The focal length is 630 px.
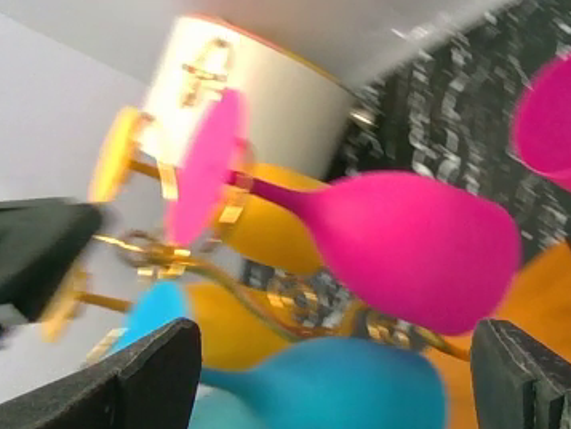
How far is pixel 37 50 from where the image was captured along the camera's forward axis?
0.947m

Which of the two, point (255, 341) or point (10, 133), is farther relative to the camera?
point (10, 133)

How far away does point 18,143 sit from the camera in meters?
0.900

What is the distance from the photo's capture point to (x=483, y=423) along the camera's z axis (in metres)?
0.127

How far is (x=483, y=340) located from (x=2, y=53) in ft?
3.035

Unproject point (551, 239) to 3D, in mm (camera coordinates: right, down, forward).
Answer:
(233, 21, 528)

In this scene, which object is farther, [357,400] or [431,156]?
[431,156]

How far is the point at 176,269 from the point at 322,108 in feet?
1.429

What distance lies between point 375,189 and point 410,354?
0.096m

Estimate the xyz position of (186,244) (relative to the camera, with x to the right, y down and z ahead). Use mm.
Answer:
(-41, 13, 275)

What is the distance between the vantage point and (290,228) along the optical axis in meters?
0.479

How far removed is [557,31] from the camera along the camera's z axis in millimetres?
611

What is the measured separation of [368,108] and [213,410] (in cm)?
54.6

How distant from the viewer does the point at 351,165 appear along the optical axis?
33.23 inches

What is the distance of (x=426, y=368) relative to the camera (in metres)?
0.335

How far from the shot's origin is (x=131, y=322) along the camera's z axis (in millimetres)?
313

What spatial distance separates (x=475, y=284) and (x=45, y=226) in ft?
0.713

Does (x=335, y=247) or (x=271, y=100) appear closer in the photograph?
(x=335, y=247)

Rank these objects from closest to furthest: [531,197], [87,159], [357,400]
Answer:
[357,400]
[531,197]
[87,159]

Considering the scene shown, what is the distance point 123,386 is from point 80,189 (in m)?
0.871

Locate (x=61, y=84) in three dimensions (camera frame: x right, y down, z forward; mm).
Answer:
(-314, -183, 954)

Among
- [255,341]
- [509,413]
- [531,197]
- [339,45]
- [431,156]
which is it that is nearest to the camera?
[509,413]

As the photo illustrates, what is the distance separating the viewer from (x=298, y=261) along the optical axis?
49.2cm
